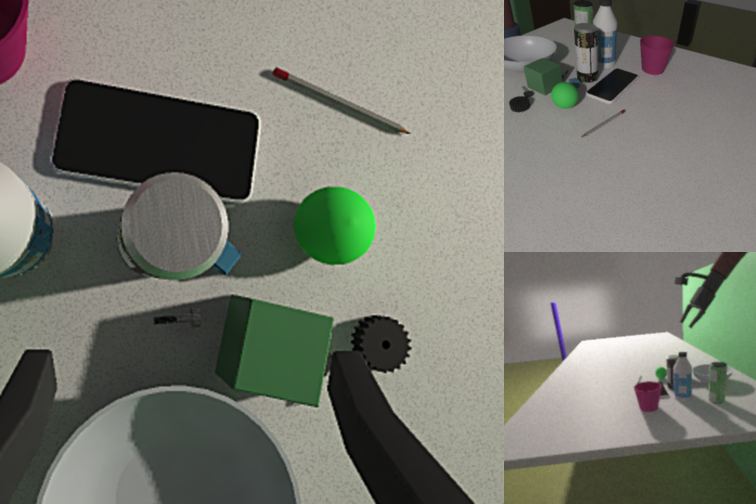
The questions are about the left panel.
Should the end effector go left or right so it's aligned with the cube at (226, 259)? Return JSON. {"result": "right"}
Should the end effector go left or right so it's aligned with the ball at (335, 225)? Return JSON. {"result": "right"}
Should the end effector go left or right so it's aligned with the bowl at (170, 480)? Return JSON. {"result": "left"}
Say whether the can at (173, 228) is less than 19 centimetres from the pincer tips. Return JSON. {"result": true}
